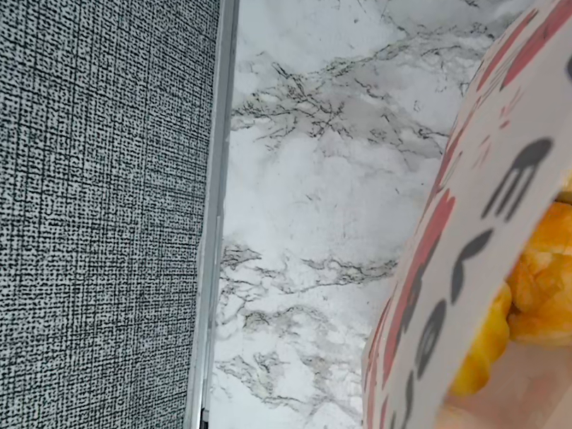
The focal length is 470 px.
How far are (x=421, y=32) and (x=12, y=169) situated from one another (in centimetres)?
29.6

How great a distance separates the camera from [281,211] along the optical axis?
39.5 cm

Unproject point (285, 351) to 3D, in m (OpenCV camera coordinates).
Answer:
(0.002, 0.105, 0.380)

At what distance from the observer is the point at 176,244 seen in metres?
0.475

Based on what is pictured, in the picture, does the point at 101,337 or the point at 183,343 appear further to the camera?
the point at 183,343

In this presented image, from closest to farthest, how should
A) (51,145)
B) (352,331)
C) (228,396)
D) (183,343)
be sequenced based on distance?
(352,331) < (51,145) < (228,396) < (183,343)

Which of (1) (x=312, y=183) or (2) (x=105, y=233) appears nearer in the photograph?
(1) (x=312, y=183)

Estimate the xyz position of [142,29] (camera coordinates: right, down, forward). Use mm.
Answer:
(-113, -141, 438)

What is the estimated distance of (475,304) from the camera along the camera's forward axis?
0.068m

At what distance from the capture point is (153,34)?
17.68 inches

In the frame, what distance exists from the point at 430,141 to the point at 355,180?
0.206 feet

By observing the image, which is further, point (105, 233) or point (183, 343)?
point (183, 343)

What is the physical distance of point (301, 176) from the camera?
38.7cm

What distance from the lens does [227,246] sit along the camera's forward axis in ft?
1.366

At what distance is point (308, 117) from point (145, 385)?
26.9 cm

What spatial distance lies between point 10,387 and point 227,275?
0.164 metres

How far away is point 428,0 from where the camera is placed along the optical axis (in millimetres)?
348

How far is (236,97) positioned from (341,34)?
0.102m

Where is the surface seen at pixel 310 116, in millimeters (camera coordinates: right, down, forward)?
(23, -71, 388)

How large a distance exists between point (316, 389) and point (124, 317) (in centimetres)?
17.7

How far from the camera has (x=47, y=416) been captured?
376 mm

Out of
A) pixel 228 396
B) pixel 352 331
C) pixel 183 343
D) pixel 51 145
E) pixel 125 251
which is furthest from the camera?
pixel 183 343

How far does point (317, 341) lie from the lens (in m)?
0.367
